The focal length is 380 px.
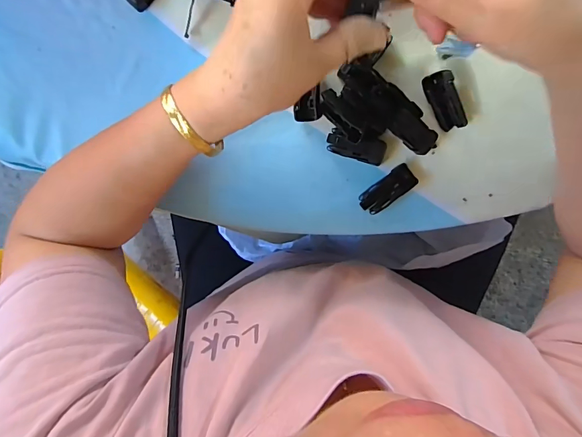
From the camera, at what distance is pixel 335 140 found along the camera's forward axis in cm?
30.6

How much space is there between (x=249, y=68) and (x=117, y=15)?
0.588 feet

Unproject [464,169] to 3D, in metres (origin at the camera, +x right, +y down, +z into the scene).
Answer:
(0.144, -0.041, 0.315)

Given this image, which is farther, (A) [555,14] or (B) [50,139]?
(B) [50,139]

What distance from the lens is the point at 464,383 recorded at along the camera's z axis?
23.7 cm

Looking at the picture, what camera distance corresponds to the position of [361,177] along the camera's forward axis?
319mm

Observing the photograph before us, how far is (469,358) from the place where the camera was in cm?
25.9

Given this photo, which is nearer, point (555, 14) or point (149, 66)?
point (555, 14)

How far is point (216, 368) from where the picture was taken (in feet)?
0.782

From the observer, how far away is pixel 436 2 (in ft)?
0.636

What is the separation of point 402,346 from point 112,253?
244 mm

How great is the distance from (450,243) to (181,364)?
0.439 metres

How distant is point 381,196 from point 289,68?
0.146 metres

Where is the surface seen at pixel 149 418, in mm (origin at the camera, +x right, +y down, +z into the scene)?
(-77, 109, 207)

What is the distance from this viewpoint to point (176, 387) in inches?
8.79

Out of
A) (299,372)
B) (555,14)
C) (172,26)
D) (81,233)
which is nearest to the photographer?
(555,14)

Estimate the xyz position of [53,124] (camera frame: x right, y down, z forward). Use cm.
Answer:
(-20.7, -8.2, 33.2)

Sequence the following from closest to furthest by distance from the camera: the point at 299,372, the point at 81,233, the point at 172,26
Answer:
the point at 299,372
the point at 81,233
the point at 172,26

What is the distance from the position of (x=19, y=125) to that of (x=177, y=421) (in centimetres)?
28.9

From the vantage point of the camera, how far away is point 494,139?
0.309 metres

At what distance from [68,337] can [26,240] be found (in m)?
0.102

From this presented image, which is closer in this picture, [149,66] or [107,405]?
[107,405]

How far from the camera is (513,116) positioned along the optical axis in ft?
0.989
